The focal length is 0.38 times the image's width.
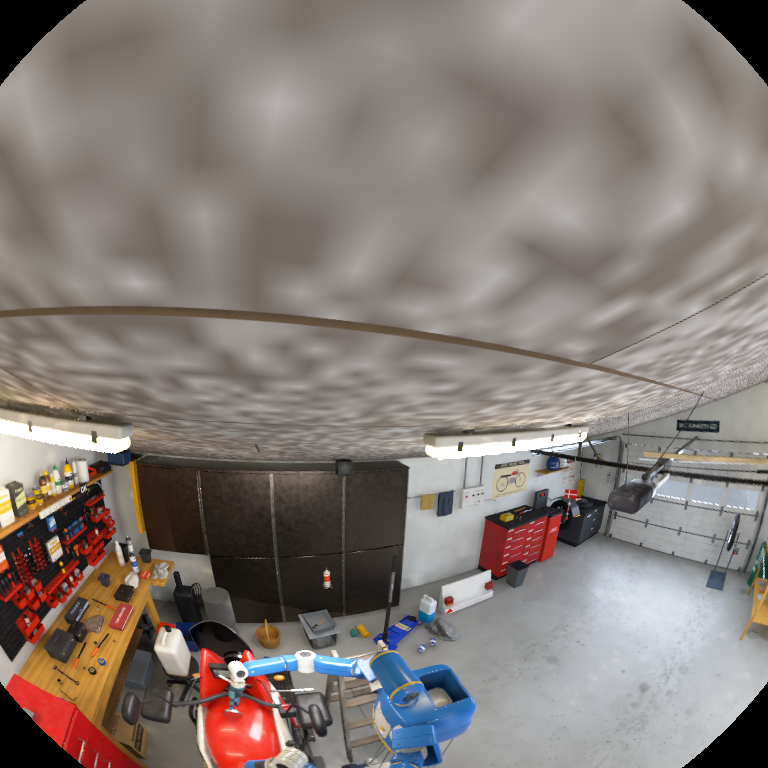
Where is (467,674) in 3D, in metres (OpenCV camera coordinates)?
(0.817, 2.842, 1.771)

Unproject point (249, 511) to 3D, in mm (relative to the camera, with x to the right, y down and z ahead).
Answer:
(-1309, 1241, 2461)

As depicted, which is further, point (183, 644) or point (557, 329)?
point (183, 644)

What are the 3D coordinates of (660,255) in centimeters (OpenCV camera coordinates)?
(25.7, -11.9, 16.6)

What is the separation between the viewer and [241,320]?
0.264 m

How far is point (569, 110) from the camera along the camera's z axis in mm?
78

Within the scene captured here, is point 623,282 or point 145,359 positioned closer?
point 623,282

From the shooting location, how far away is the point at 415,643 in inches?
91.14

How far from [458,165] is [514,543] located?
461.5cm

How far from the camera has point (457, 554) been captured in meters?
3.779

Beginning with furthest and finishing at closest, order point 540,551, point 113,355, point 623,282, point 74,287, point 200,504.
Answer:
1. point 540,551
2. point 200,504
3. point 113,355
4. point 623,282
5. point 74,287

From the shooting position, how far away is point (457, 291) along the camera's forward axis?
24.6 cm

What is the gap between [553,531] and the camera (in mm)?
3890

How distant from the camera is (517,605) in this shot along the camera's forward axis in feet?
9.232

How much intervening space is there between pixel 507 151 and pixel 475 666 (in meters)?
3.560

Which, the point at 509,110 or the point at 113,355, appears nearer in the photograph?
the point at 509,110

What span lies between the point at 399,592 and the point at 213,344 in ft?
12.534

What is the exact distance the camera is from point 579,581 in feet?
9.902

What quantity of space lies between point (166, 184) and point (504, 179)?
19.5cm

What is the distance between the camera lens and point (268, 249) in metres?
0.178

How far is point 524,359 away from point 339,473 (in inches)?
97.88

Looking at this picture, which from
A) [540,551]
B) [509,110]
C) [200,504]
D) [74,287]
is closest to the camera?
[509,110]

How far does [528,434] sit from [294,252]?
1.393 metres
